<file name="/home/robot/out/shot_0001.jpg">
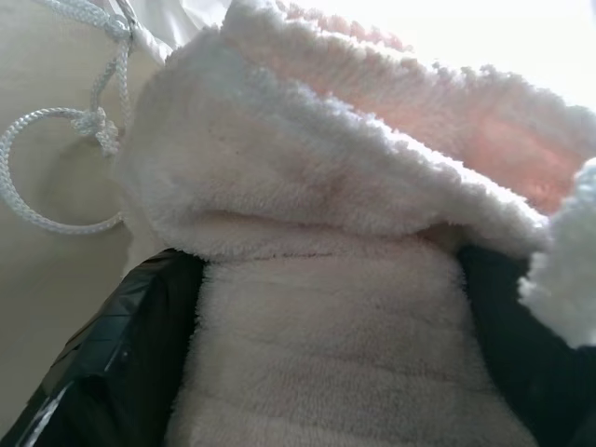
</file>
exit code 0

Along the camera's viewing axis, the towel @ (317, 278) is 0.075 m out.
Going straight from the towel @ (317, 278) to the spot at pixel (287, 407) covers 0.024 m.
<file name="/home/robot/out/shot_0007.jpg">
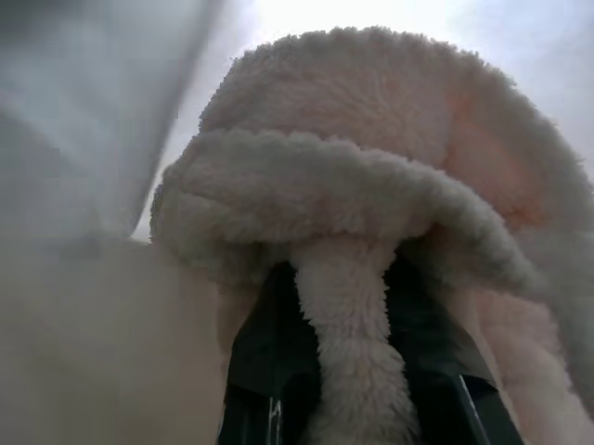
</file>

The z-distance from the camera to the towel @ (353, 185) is 0.060 m.
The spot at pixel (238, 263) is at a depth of 0.077 m.
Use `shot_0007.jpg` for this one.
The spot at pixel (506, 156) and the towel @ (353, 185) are 0.031 m apart.
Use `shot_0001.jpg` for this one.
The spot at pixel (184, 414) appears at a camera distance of 0.073 m.
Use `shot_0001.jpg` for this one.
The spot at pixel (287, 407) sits 0.067 m from the camera.
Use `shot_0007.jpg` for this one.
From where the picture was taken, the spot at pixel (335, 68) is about 0.066 m away.
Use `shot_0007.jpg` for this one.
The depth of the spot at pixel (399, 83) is 0.065 m.
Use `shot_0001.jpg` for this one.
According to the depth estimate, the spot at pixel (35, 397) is 0.056 m from the camera.
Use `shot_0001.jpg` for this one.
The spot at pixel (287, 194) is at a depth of 0.072 m.
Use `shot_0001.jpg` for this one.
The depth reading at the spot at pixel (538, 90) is 0.067 m.
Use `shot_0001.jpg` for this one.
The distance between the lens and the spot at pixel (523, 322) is 0.067 m.
